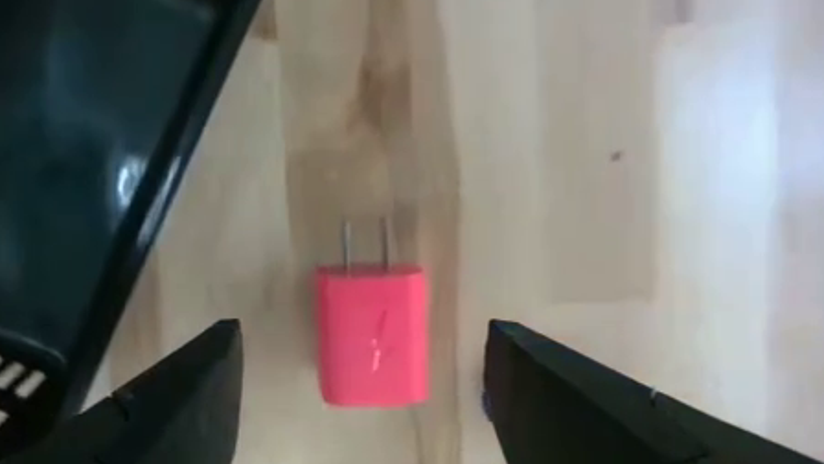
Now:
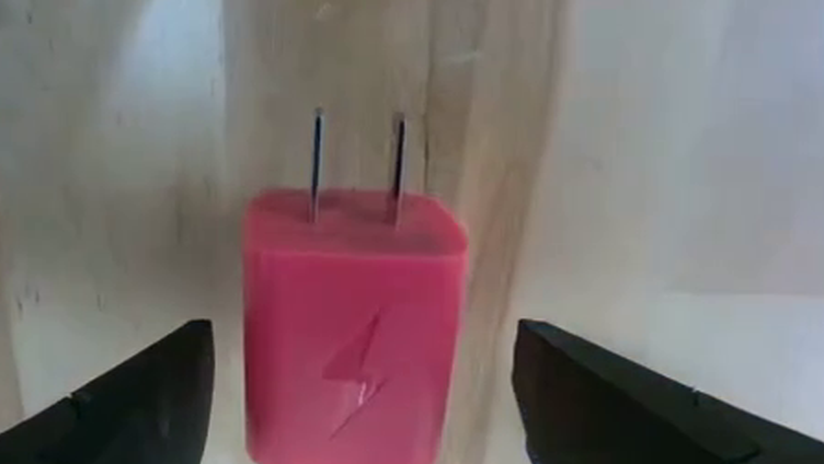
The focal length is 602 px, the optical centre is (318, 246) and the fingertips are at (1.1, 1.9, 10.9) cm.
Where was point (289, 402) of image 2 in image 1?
[344, 366]
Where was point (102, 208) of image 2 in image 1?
[224, 295]
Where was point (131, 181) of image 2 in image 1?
[241, 276]
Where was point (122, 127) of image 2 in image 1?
[234, 249]
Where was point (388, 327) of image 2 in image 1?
[390, 317]
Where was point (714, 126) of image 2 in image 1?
[546, 212]
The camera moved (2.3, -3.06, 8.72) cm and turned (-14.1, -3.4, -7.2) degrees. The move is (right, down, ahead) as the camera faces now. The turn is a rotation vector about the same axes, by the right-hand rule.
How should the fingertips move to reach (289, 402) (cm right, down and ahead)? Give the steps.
In image 1: (344, 366)
Lens distortion: small
Corrected for the turn = (344, 366) rotated by (14.1, 3.4, 7.2) degrees = (373, 221)
Parallax in y = 221 − 402 = -181 px
Pixels from centre = 221 − 246 = -25 px
Depth = (focal length × move down − pixels from centre × move ahead) ÷ parallax = (602 × (-3.06) − (-25) × 8.72) ÷ (-181) = (-1842.12 − (-218)) ÷ (-181) = -1624.12 ÷ (-181) = 9.0 cm
Right of the camera = (x − centre x) × depth ÷ focal length = (289 − 318) × 9.0 ÷ 602 = -0.4 cm
Down from the camera = (y − centre y) × depth ÷ focal length = (402 − 246) × 9.0 ÷ 602 = 2.3 cm
From the fingertips = (right, down, depth) − fingertips = (-0.4, 2.3, 9.0) − (1.1, 1.9, 10.9) = (-1.5, 0.4, -1.9) cm
Between the fingers? yes
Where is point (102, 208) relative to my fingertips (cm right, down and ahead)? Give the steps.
In image 1: (224, 295)
Lens distortion: small
Corrected for the turn = (224, 295) rotated by (14.1, 3.4, 7.2) degrees = (263, 136)
Parallax in x = 263 − 102 = 161 px
Pixels from centre = 263 − 318 = -55 px
Depth = (focal length × move right − pixels from centre × move ahead) ÷ parallax = (602 × 2.3 − (-55) × 8.72) ÷ 161 = (1384.6 − (-479.6)) ÷ 161 = 1864.2 ÷ 161 = 11.6 cm
Right of the camera = (x − centre x) × depth ÷ focal length = (102 − 318) × 11.6 ÷ 602 = -4.2 cm
Down from the camera = (y − centre y) × depth ÷ focal length = (208 − 246) × 11.6 ÷ 602 = -0.7 cm
From the fingertips = (right, down, depth) − fingertips = (-4.2, -0.7, 11.6) − (1.1, 1.9, 10.9) = (-5.3, -2.6, 0.7) cm
Between the fingers? no
